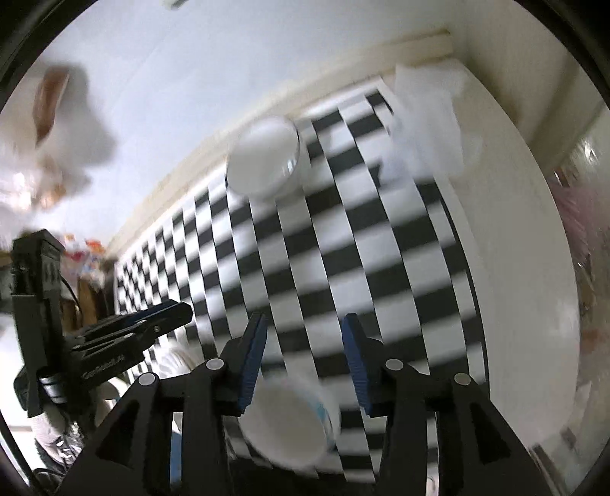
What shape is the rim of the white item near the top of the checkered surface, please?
Round.
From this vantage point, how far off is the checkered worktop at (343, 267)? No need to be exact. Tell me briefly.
About 261 millimetres.
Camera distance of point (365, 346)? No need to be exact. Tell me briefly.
Around 90 millimetres.
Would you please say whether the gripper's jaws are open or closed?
The gripper is open, with a gap between its two jaws.
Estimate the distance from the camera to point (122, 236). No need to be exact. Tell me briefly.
514 millimetres or so.
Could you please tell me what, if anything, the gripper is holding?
It isn't holding anything.
